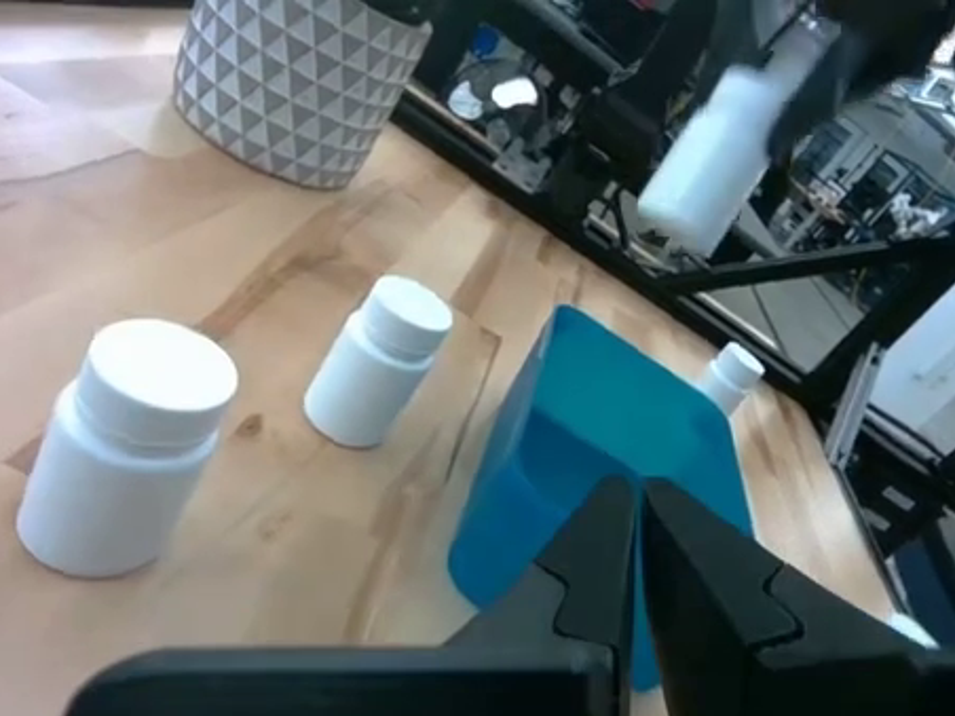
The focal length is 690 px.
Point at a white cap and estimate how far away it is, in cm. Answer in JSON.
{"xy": [159, 372], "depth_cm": 18.4}
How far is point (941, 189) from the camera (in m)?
4.005
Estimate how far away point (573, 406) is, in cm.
44.4
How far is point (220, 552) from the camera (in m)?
0.239
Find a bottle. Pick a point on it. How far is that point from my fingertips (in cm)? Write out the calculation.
Where the fingertips would meet: at (639, 507), depth ≈ 11.0 cm
Bottle: at (132, 434), depth ≈ 18.0 cm
Ahead = object depth - fingertip depth = 18.0 - 11.0 = 7.0 cm
Right of the fingertips ≈ -12.8 cm
Down from the fingertips ≈ -0.7 cm
Straight-line distance = √(ahead² + right² + down²) = √(7.0² + (-12.8)² + (-0.7)²) = 14.6 cm
